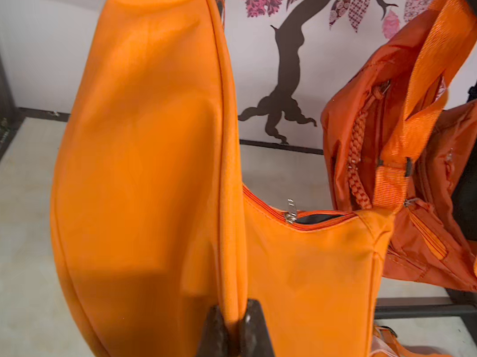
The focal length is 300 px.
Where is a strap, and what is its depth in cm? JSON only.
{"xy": [456, 29], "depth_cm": 23.4}
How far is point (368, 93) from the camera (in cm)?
28.3
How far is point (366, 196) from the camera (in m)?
0.295
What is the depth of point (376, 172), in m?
0.281
